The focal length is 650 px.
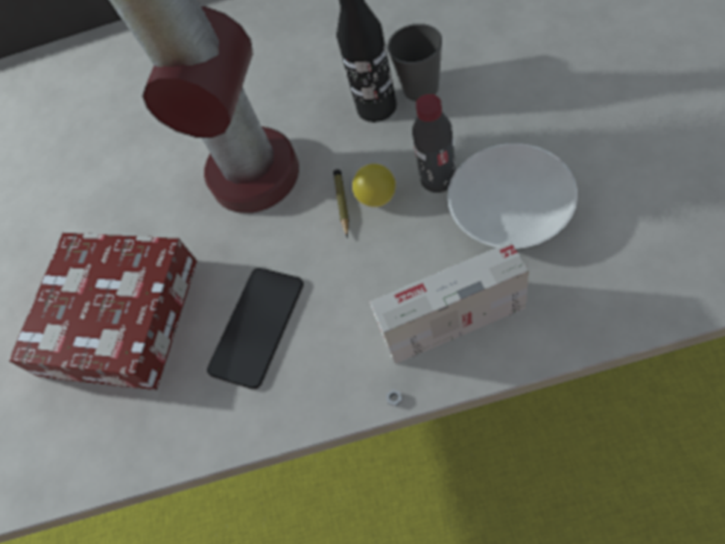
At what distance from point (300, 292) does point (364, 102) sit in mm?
284

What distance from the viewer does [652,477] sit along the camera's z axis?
1.338 metres

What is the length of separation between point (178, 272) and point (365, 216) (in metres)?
0.252

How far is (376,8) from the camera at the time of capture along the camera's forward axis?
1.046 meters

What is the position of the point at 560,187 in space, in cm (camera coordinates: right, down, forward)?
(24.5, -10.5, 80.6)

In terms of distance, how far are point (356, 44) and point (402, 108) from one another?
149 millimetres

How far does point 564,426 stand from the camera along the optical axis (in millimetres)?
1419

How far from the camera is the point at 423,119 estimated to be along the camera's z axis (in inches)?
29.49

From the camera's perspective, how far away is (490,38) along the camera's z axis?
97.0 cm

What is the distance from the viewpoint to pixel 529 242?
776 millimetres

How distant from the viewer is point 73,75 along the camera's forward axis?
1105 millimetres

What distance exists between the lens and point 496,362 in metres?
0.734

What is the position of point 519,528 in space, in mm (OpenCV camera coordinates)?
(325, 531, 1339)

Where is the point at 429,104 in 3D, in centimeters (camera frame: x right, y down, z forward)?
(7.7, -19.2, 74.5)

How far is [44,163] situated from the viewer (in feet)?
3.339

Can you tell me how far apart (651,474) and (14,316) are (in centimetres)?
122.0
